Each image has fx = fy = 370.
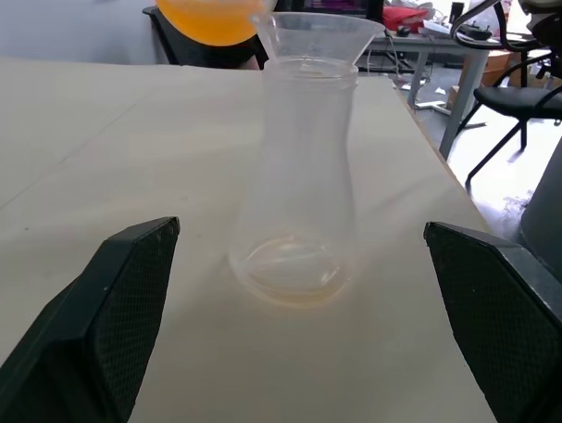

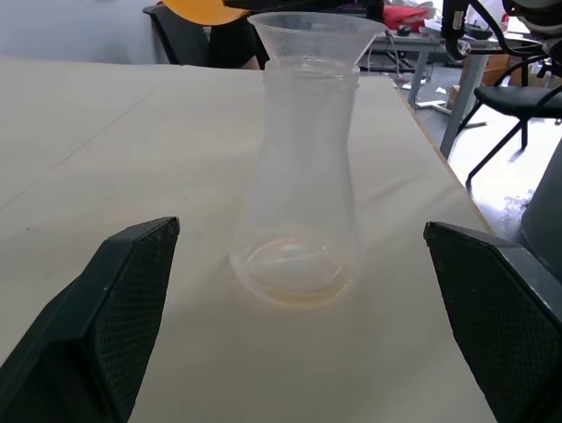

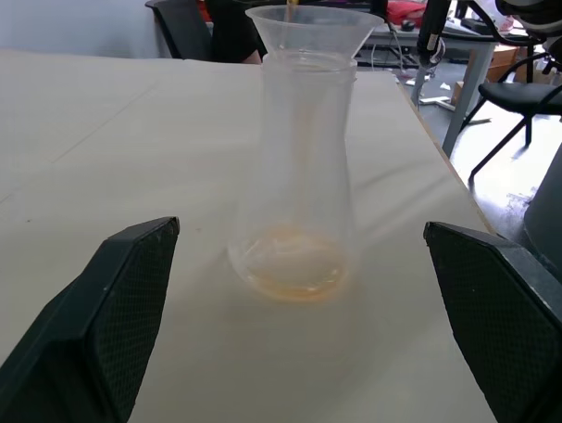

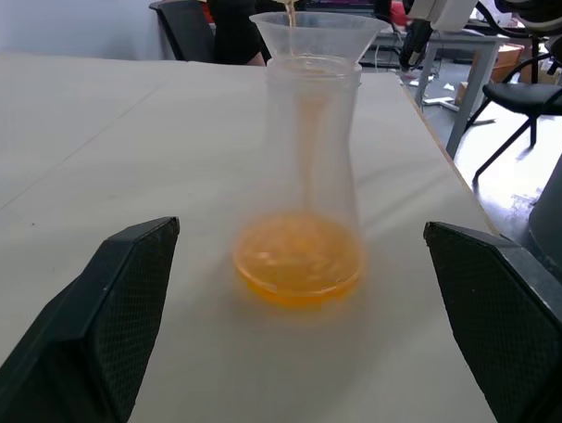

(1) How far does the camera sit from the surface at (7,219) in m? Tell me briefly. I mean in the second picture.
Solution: I'd say 0.266 m.
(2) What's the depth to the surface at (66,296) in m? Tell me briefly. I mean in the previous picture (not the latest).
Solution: I'd say 0.060 m.
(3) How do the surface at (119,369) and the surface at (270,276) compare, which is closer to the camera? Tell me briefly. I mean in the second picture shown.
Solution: Closer: the surface at (119,369)
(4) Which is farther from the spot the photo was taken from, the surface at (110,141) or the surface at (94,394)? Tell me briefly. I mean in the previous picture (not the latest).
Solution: My answer is the surface at (110,141).
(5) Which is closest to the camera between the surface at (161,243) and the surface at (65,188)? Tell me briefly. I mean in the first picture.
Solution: Closer: the surface at (161,243)
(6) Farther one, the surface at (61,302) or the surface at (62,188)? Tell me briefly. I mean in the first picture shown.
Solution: The surface at (62,188) is more distant.
